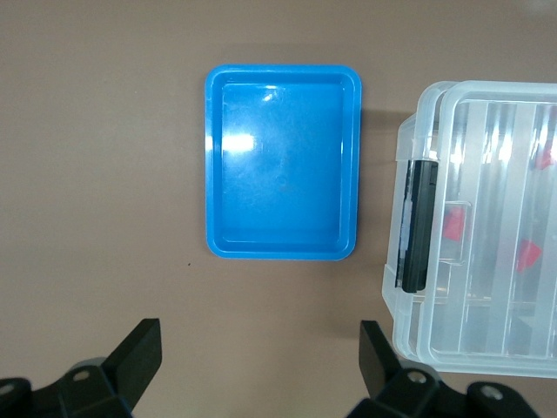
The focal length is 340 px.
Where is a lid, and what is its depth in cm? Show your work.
Location: (482, 313)
Edges: (469, 82), (469, 371)
Size in pixels = 371 − 82 = 289 px
Actual size ≈ 38.4 cm
Depth = focal length × actual size ÷ size in pixels = 340 × 38.4 ÷ 289 = 45.2 cm
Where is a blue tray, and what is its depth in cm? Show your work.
Location: (283, 122)
Edges: (281, 258), (283, 66)
Size in pixels = √((283 − 281)² + (258 − 66)²) = 192 px
Actual size ≈ 33.1 cm
Depth = focal length × actual size ÷ size in pixels = 340 × 33.1 ÷ 192 = 58.6 cm
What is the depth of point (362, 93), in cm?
59.3
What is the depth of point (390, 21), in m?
0.58
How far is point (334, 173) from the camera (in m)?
0.61
